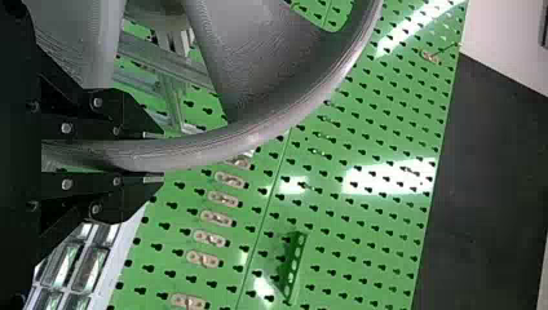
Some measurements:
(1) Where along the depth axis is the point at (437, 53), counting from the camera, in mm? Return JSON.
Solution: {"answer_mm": 942}
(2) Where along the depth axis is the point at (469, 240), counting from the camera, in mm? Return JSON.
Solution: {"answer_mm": 979}
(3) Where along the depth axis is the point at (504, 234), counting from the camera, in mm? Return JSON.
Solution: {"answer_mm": 1022}
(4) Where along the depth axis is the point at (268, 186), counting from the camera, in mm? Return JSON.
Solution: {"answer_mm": 731}
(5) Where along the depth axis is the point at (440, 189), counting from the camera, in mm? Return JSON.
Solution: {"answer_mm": 965}
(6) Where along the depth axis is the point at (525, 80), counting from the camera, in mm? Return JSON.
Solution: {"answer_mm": 1140}
